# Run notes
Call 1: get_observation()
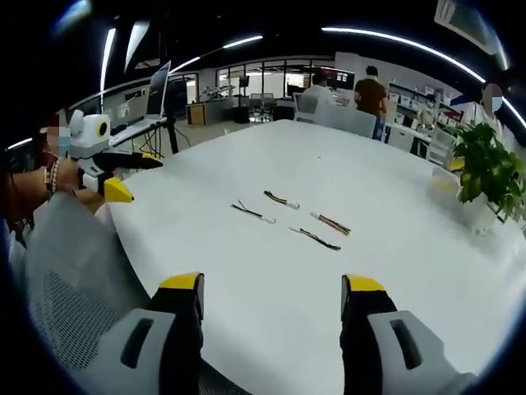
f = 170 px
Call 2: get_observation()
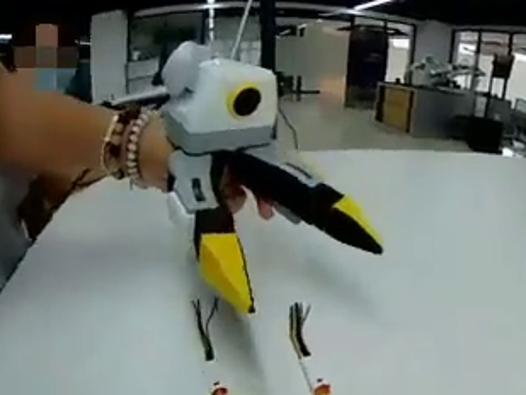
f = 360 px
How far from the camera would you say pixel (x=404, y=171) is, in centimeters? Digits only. 61.3
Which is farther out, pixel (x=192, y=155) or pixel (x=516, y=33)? pixel (x=516, y=33)
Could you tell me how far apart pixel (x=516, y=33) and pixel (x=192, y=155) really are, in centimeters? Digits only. 676.1
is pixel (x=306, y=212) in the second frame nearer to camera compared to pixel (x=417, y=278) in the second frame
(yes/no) yes
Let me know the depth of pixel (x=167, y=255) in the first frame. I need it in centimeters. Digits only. 24.1
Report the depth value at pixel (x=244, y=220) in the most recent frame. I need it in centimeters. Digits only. 42.6
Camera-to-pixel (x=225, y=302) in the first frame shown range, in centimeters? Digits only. 18.9
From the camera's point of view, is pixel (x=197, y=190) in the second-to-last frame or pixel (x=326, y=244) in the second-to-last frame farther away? pixel (x=197, y=190) in the second-to-last frame
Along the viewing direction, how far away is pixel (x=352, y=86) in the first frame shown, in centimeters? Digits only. 255.0
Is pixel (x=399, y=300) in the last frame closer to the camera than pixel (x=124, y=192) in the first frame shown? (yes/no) no
